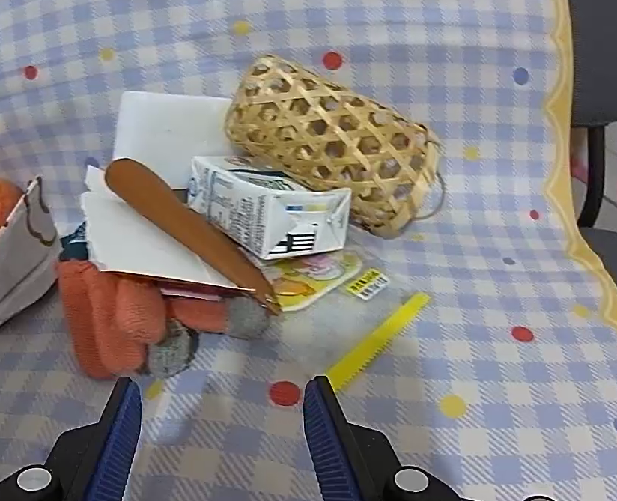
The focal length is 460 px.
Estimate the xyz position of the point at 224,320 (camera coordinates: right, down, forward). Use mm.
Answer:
(-41, 34, 223)

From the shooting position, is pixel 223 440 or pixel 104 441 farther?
pixel 223 440

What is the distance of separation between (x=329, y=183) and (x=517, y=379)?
168mm

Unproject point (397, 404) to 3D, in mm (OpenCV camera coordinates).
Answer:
(45, 72, 212)

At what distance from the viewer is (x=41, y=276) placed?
260mm

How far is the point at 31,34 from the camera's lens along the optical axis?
11.75 inches

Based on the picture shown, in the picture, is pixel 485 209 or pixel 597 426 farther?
pixel 485 209

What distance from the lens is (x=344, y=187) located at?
11.80 inches

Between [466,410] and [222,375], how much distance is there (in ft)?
0.402

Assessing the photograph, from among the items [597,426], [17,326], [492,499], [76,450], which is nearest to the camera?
[76,450]

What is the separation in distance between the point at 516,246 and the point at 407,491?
30.6cm

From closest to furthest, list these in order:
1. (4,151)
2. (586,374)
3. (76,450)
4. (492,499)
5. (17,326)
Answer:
1. (76,450)
2. (492,499)
3. (586,374)
4. (17,326)
5. (4,151)

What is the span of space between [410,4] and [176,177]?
227mm

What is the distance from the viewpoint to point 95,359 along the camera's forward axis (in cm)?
20.5

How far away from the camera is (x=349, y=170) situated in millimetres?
296

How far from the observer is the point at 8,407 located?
191 millimetres

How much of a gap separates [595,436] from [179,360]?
8.56 inches

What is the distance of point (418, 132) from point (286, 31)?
0.418 ft

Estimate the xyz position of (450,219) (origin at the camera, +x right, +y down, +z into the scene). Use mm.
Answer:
(118, -26, 369)

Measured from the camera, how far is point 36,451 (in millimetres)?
167

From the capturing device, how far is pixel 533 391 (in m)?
0.218

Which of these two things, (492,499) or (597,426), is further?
(597,426)

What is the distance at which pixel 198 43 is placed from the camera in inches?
13.07
